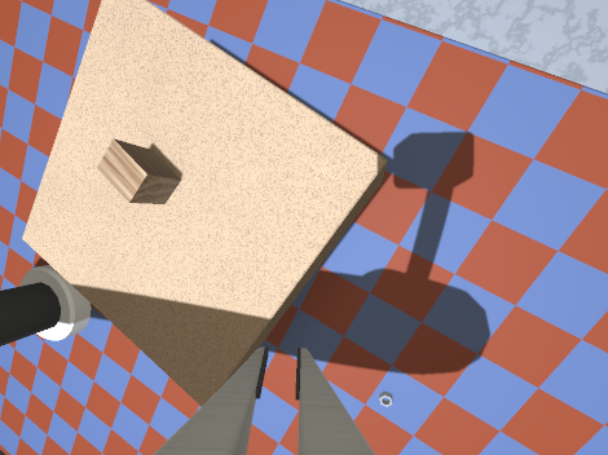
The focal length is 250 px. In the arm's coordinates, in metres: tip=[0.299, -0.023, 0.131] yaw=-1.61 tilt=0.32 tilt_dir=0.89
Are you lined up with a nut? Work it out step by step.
Nut: at (386, 396)
Where the gripper would land: (320, 293)
Offset right in the picture: about 0.059 m
Offset up in the picture: about -0.083 m
Picture right, in the arm's axes = (cos(yaw), sin(yaw)) = (cos(-1.61), sin(-1.61)) = (-0.039, -0.999)
Picture up, in the arm's axes = (-sin(yaw), cos(yaw)) = (0.999, -0.039)
Move = offset right * picture right + offset up * picture up = 0.059 * (-0.039, -0.999) + (-0.083) * (0.999, -0.039) = (-0.085, -0.056) m
New position = tip + move = (0.299, -0.023) + (-0.085, -0.056) = (0.214, -0.079) m
Length of the move = sqrt((-0.085)^2 + (-0.056)^2) = 0.102 m
Lined up (within 0.02 m)? 0.102 >= 0.02, so no
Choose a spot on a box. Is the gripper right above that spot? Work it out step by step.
Box: at (220, 210)
Where the gripper would land: (320, 293)
Offset right in the picture: about -0.039 m
Offset up in the picture: about 0.072 m
Picture right, in the arm's axes = (cos(yaw), sin(yaw)) = (cos(-1.61), sin(-1.61)) = (-0.039, -0.999)
Picture up, in the arm's axes = (-sin(yaw), cos(yaw)) = (0.999, -0.039)
Move = offset right * picture right + offset up * picture up = -0.039 * (-0.039, -0.999) + 0.072 * (0.999, -0.039) = (0.073, 0.036) m
New position = tip + move = (0.299, -0.023) + (0.073, 0.036) = (0.372, 0.013) m
Length of the move = sqrt(0.073^2 + 0.036^2) = 0.081 m
Lined up (within 0.02 m)? 0.081 >= 0.02, so no
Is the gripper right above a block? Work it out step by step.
Block: at (137, 173)
Where the gripper would land: (320, 293)
Offset right in the picture: about -0.069 m
Offset up in the picture: about 0.087 m
Picture right, in the arm's axes = (cos(yaw), sin(yaw)) = (cos(-1.61), sin(-1.61)) = (-0.039, -0.999)
Picture up, in the arm's axes = (-sin(yaw), cos(yaw)) = (0.999, -0.039)
Move = offset right * picture right + offset up * picture up = -0.069 * (-0.039, -0.999) + 0.087 * (0.999, -0.039) = (0.090, 0.066) m
New position = tip + move = (0.299, -0.023) + (0.090, 0.066) = (0.389, 0.043) m
Length of the move = sqrt(0.090^2 + 0.066^2) = 0.112 m
Lined up (within 0.02 m)? 0.112 >= 0.02, so no
